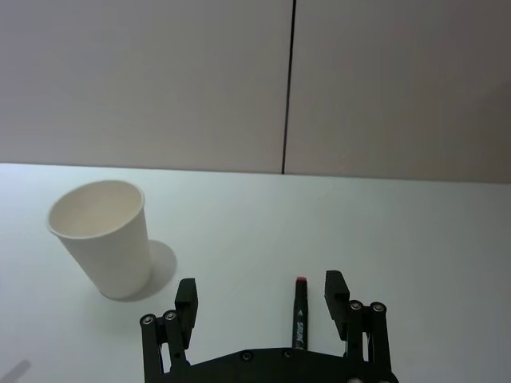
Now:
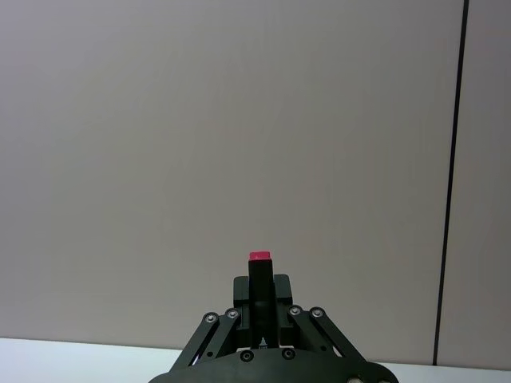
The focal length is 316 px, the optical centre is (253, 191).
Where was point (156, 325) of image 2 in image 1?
[94, 163]
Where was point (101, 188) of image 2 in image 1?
[29, 34]
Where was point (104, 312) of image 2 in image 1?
[50, 153]
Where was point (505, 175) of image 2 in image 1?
[348, 38]
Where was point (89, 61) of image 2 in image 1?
out of view
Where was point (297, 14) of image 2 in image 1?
out of view
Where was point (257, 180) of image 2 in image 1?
[165, 33]
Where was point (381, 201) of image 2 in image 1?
[262, 56]
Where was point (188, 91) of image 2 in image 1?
out of view
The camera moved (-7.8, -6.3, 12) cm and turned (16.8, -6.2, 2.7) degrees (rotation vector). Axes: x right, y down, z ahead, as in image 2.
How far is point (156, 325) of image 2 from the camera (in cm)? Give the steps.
Match in image 1: (94, 163)
Lens distortion: small
Corrected for the turn = (94, 163) rotated by (-16.8, 6.2, -2.7) degrees = (133, 262)
Disparity in y = 262 − 325 = -63 px
Pixels from centre = 262 − 191 = 71 px
Depth = (focal length × move down − pixels from centre × move ahead) ÷ disparity = (316 × (-6.3) − 71 × 12) ÷ (-63) = (-1990.8 − 852) ÷ (-63) = -2842.8 ÷ (-63) = 45.1 cm
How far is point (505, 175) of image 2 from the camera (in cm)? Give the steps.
Match in image 1: (348, 38)
Lens distortion: small
Corrected for the turn = (348, 38) rotated by (-16.8, 6.2, -2.7) degrees = (371, 133)
Disparity in x = 371 − 505 = -134 px
Pixels from centre = 371 − 253 = 118 px
Depth = (focal length × move right − pixels from centre × move ahead) ÷ disparity = (316 × (-7.8) − 118 × 12) ÷ (-134) = (-2464.8 − 1416) ÷ (-134) = -3880.8 ÷ (-134) = 29.0 cm
